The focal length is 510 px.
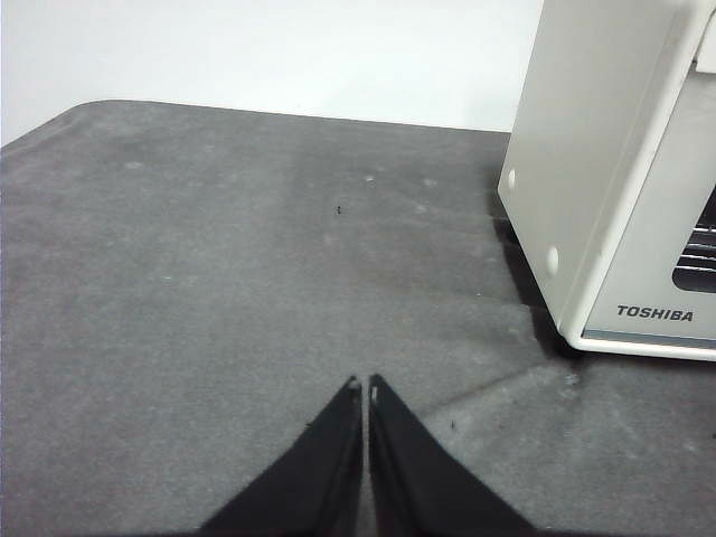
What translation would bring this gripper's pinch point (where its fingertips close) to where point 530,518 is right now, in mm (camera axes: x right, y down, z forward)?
(72, 81, 102)

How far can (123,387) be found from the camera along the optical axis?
0.883 ft

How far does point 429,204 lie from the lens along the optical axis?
48.9 cm

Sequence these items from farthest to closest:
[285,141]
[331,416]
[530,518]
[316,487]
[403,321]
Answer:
[285,141] → [403,321] → [530,518] → [331,416] → [316,487]

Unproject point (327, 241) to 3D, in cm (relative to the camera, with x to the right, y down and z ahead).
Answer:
(-3.2, -2.3, 41.4)

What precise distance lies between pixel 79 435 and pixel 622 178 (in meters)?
0.282

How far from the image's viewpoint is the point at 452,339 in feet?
1.058

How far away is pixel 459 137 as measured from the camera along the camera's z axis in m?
0.666

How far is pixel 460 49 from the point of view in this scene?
64.1cm

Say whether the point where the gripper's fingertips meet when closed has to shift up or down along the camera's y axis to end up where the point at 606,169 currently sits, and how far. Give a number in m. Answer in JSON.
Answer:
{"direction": "up", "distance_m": 0.079}

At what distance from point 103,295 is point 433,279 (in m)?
0.226

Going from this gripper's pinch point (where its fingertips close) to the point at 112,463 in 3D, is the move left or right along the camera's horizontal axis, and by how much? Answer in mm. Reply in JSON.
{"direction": "left", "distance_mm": 116}

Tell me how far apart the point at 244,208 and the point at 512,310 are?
24.5 centimetres

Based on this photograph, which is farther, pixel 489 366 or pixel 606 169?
pixel 489 366

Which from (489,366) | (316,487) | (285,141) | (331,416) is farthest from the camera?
(285,141)

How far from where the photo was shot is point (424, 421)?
26.6 cm

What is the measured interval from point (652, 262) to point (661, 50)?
0.101 meters

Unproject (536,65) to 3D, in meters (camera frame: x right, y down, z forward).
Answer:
(0.125, -0.150, 0.376)

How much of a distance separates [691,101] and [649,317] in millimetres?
117

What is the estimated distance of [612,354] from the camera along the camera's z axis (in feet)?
1.052

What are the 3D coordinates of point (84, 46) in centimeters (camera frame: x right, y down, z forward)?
(-35.5, -28.1, 64.2)

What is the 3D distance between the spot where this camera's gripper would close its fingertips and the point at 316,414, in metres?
0.151

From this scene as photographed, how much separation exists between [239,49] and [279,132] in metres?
0.123

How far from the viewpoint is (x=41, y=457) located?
0.758ft

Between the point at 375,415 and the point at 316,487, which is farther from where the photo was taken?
the point at 375,415

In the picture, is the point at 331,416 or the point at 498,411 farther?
the point at 498,411

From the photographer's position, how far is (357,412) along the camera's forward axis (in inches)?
4.01
